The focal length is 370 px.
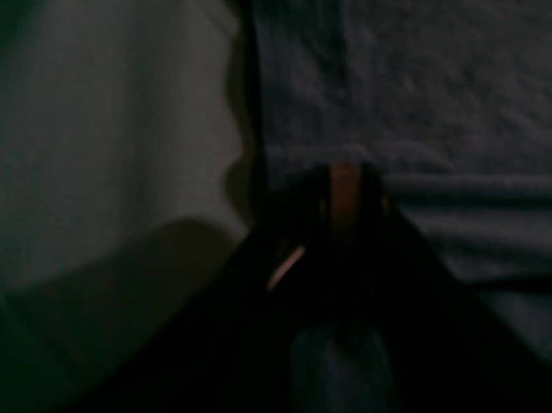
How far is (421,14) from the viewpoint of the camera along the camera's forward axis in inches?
7.01

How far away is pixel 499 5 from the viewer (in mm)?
176

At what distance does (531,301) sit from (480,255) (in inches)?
1.16

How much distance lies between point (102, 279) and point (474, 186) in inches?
6.14

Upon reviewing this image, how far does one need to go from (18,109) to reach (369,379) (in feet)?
0.590

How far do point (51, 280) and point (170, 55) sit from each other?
0.107 metres

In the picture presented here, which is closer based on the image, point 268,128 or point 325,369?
point 325,369

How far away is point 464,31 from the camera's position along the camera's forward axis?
0.175 metres

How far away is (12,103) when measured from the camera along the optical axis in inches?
6.99

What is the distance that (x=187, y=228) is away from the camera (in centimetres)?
15.7

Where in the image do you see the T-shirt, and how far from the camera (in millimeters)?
(512, 111), 162 millimeters

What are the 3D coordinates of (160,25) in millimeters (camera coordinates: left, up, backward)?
(52, 84, -186)

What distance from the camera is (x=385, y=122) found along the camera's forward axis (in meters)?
0.165

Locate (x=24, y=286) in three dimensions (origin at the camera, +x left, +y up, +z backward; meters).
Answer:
(0.092, -0.030, -0.153)

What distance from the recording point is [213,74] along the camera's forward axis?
177mm

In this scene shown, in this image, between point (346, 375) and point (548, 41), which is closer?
point (346, 375)

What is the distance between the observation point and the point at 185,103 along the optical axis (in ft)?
0.570
